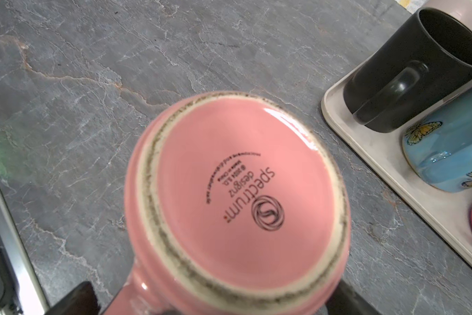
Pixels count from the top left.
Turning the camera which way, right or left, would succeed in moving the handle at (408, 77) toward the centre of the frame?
right
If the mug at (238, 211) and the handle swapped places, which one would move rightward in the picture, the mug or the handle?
the mug
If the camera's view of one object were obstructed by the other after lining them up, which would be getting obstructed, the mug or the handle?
the handle
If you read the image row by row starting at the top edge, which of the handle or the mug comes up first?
the handle
